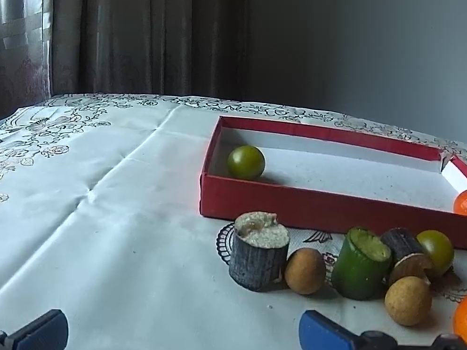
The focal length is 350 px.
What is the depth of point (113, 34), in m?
0.72
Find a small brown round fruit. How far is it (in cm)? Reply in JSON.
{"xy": [305, 268], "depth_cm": 18.8}
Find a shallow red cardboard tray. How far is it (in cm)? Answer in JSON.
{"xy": [328, 179], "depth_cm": 33.3}
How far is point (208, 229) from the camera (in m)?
0.25
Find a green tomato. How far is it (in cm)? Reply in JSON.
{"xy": [245, 160], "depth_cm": 30.2}
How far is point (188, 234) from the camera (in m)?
0.25
